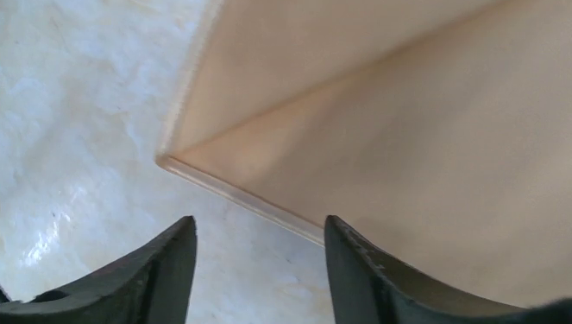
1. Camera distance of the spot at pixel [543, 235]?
15.3 cm.
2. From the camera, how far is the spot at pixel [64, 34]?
19.5 cm.
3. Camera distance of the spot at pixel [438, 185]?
16.0 cm.
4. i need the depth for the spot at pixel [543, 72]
14.5 cm.
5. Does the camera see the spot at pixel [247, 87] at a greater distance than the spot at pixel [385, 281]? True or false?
True.
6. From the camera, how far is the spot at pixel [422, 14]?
15.2 cm.
